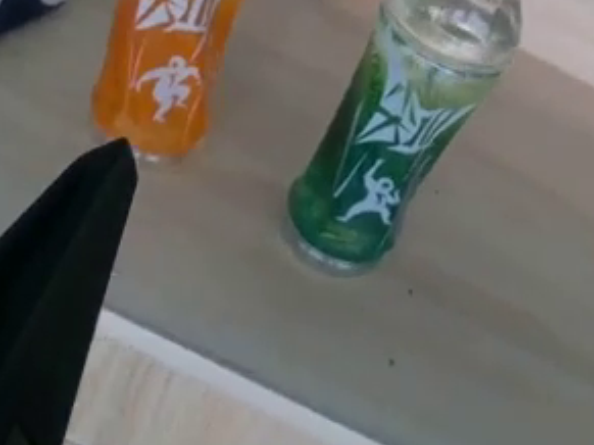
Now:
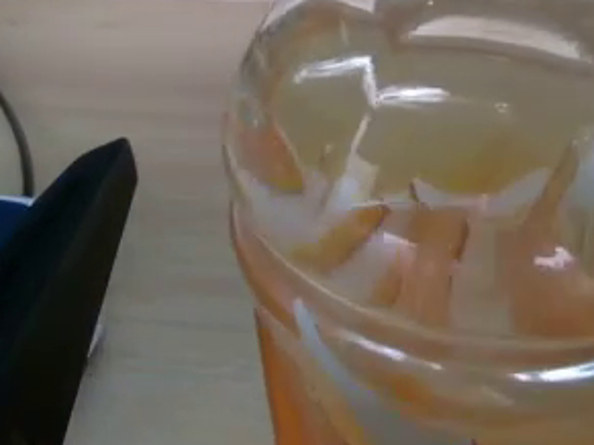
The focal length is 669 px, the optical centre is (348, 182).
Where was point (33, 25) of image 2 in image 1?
out of view
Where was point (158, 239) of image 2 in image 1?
out of view
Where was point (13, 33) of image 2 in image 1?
out of view
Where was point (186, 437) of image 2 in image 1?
[84, 62]
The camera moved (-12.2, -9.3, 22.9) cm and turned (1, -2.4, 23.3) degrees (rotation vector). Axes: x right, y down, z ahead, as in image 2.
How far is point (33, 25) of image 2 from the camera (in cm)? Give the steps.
In image 1: out of view, so can't triangulate
Depth by eye: about 46.9 cm
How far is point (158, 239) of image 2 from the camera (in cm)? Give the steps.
In image 1: out of view, so can't triangulate
Depth by eye: about 31.4 cm
